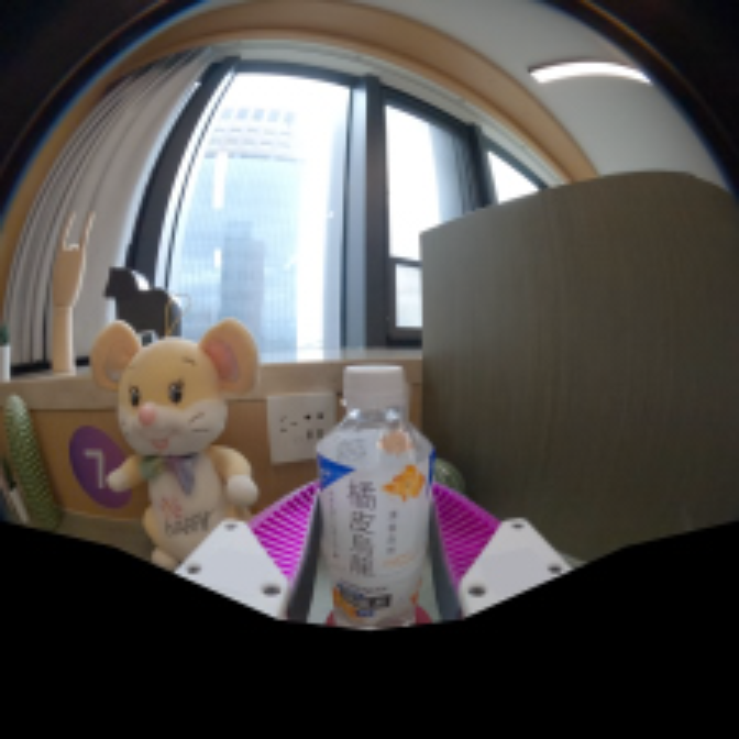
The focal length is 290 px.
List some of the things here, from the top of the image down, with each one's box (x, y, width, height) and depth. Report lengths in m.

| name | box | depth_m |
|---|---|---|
| black horse figurine | [106, 267, 75, 70] | 0.293 |
| plush mouse toy | [89, 320, 168, 251] | 0.194 |
| white power outlet | [267, 393, 70, 69] | 0.345 |
| green cactus | [435, 459, 30, 36] | 0.312 |

